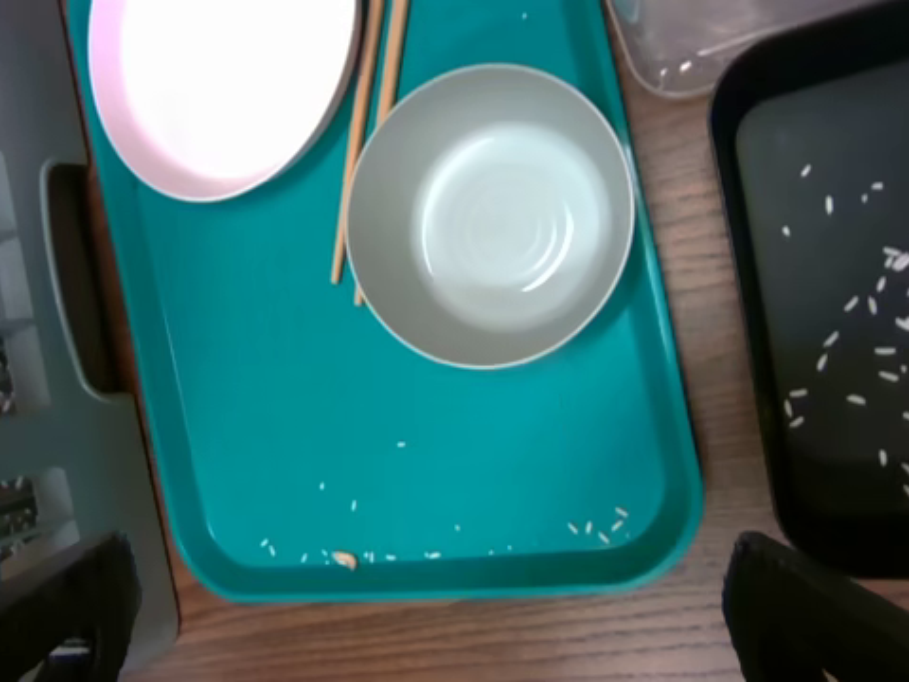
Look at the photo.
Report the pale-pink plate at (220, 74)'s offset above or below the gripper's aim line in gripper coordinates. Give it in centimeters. In the gripper frame, the vertical correction needed to align with the pale-pink plate at (220, 74) is 6.3 centimeters up.
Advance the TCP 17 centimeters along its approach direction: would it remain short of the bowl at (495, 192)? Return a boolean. True
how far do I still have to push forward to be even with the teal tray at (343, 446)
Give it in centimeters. 20.6 centimeters in the pointing direction.
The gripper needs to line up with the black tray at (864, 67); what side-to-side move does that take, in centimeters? 15.9 centimeters to the right to line up with the black tray at (864, 67).
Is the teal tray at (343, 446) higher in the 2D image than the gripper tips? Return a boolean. True.
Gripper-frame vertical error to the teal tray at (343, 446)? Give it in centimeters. For the arm to point straight at the teal tray at (343, 446), its up/down shift in the gripper frame is 12.0 centimeters down.
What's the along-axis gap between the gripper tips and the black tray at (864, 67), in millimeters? That'd be 174 millimeters.
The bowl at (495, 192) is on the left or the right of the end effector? Right, no doubt.
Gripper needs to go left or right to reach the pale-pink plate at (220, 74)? Easy: left.
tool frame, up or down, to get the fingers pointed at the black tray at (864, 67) In the gripper's own frame, pointing straight at the black tray at (864, 67) requires the gripper to move up.
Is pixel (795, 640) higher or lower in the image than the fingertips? In the image, pixel (795, 640) appears lower than the fingertips.
